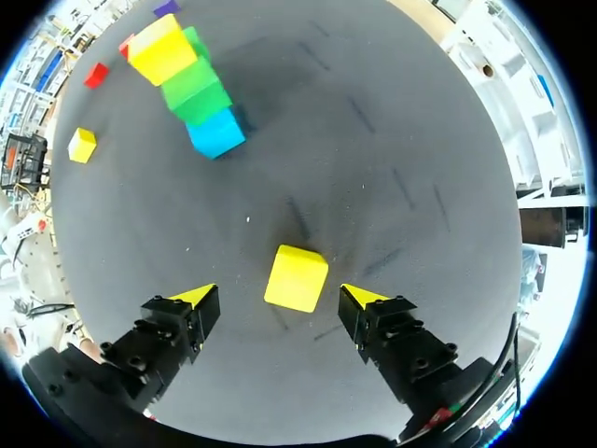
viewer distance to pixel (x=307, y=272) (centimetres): 10.4
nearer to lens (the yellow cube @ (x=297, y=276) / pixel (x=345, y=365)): yellow cube @ (x=297, y=276)
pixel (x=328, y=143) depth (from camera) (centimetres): 13.4
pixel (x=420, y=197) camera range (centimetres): 13.1
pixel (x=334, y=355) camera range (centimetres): 13.5
